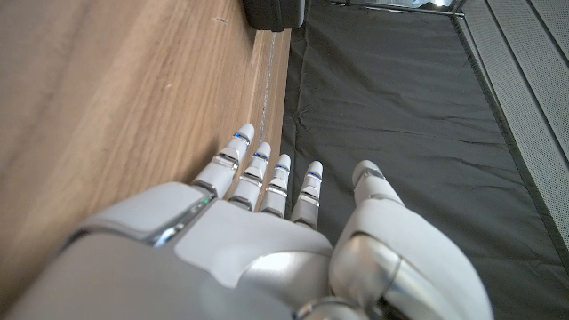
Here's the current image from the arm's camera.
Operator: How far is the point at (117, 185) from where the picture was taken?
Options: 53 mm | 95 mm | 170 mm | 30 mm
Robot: 95 mm
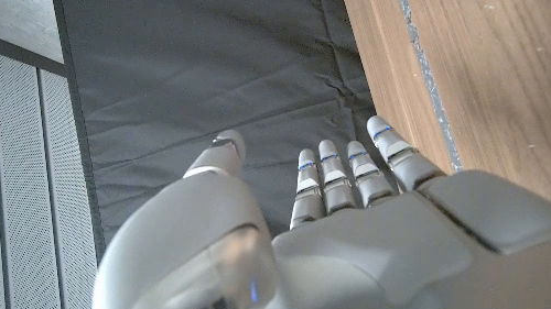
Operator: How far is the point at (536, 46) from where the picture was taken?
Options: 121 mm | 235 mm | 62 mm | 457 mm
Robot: 121 mm
